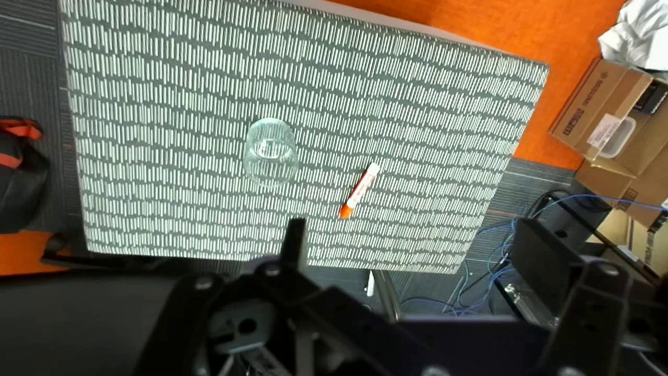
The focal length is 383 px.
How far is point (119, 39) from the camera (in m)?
0.531
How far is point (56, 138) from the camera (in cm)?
112.6
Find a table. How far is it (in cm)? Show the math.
Position in the image: (156, 209)
Endpoints: (73, 119), (517, 147)
Size in pixels = sqrt((517 - 73)^2 + (147 - 119)^2) = 445 px
Physical size ≈ 73.7 cm
Depth = focal length * physical size / size in pixels = 383 * 73.7 / 445 = 63.4 cm
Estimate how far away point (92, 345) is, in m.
0.934
